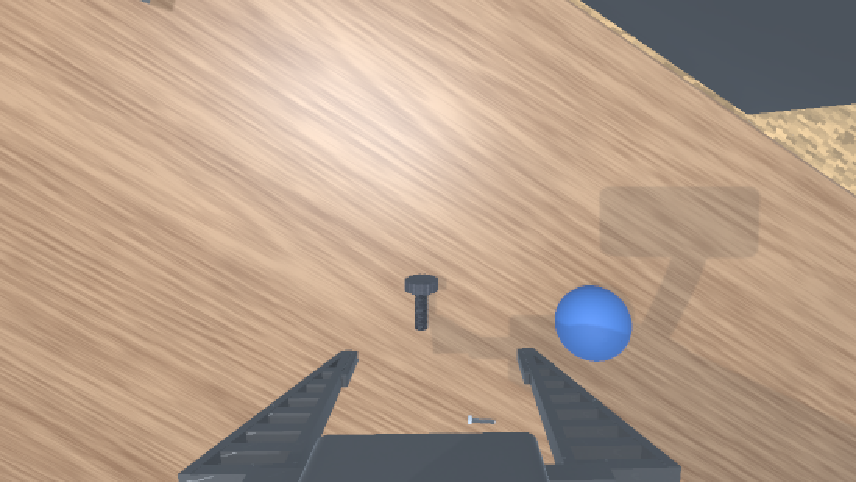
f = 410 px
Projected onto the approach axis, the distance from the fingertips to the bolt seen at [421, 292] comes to 58 mm.
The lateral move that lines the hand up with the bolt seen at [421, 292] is 10 mm to the left.
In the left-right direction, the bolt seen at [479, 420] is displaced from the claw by 23 mm to the right.
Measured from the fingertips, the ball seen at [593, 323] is 85 mm away.
